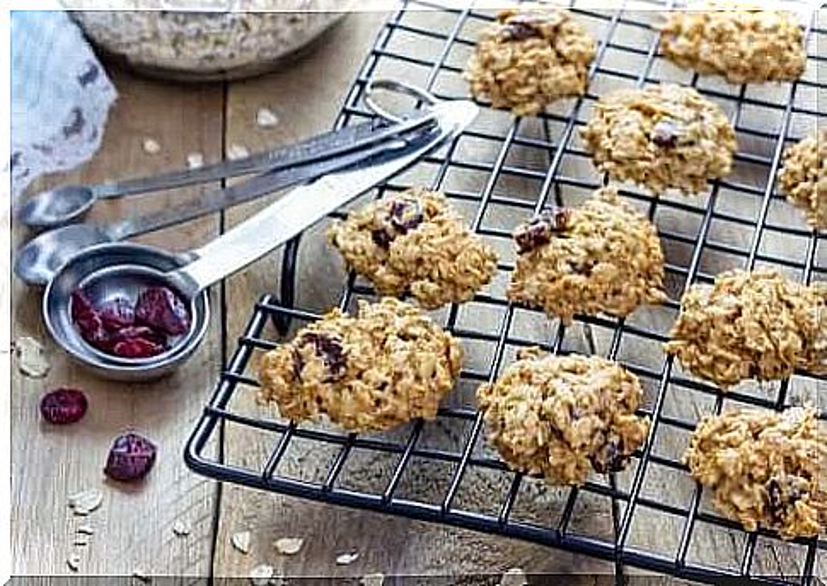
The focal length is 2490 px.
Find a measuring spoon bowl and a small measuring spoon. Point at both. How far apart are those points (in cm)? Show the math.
Measuring spoon bowl: pixel (125, 283), depth ≈ 65.9 cm
Small measuring spoon: pixel (217, 254), depth ≈ 65.6 cm
Gap across the image ≈ 2.6 cm
Depth gap = 65.9 − 65.6 = 0.3 cm
Straight-line distance = √(gap across the image² + depth gap²) = √(2.6² + 0.3²) = 2.6 cm
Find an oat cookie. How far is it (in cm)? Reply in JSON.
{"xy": [364, 368], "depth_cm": 61.0}
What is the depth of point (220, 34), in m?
0.704
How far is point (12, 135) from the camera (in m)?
0.712
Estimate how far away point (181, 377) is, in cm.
65.5
